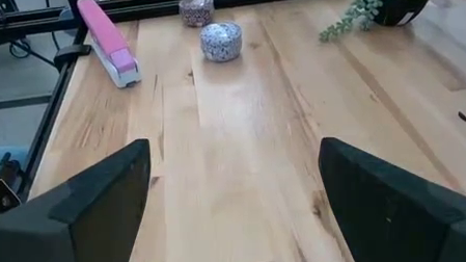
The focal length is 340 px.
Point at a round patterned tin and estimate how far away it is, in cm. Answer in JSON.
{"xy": [196, 5], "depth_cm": 58.0}
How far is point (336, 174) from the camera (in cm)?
9.5
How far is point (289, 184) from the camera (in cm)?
32.4
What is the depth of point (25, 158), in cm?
38.4
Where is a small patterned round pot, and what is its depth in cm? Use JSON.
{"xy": [220, 33], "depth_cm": 48.5}
